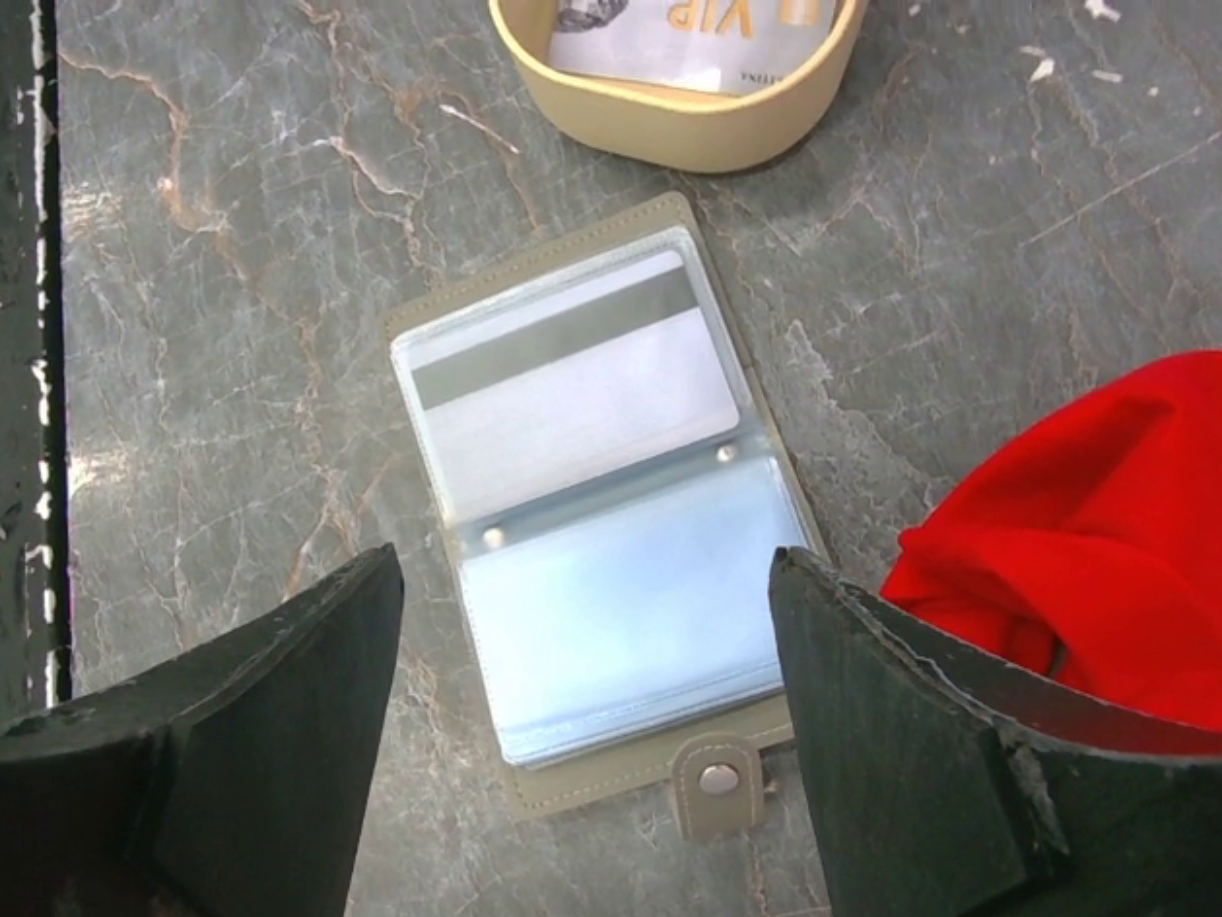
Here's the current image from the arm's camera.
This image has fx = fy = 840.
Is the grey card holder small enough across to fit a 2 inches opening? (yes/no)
no
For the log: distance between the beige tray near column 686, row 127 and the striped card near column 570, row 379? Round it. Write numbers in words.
three inches
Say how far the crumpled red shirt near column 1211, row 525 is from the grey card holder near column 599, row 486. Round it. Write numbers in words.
six inches
